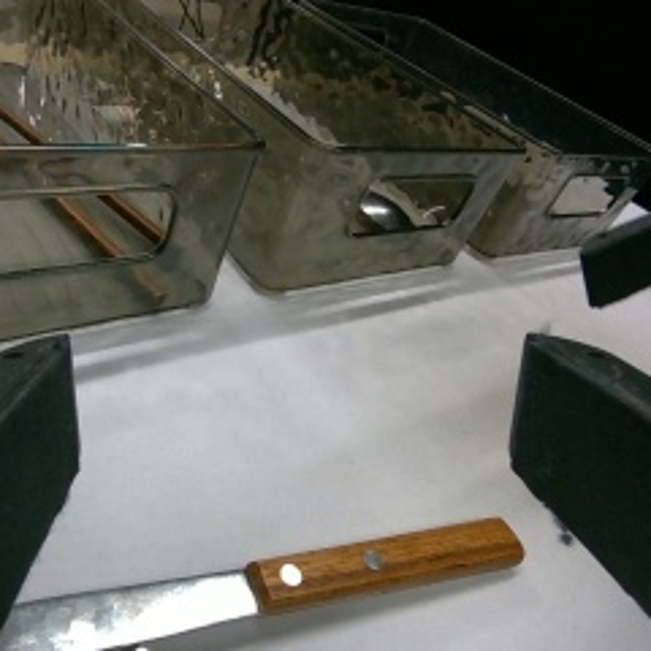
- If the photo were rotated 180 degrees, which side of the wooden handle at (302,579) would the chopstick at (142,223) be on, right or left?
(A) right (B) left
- A
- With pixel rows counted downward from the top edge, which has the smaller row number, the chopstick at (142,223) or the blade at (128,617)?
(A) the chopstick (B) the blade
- A
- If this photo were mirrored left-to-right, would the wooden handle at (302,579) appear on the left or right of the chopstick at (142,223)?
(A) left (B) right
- A
